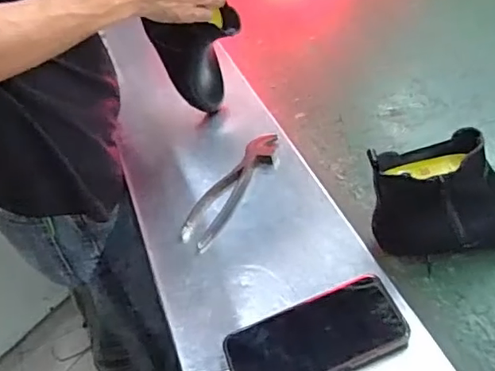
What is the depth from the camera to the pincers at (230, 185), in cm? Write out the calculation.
Edge pixels: (273, 133), (188, 242)
True size across the line of sight ≈ 18.1 cm
Size in pixels = √((273 - 188)² + (242 - 133)²) = 138 px
Focal length ≈ 550 px
Distance = focal length · true size / size in pixels = 550 · 18.1 / 138 = 72.1 cm
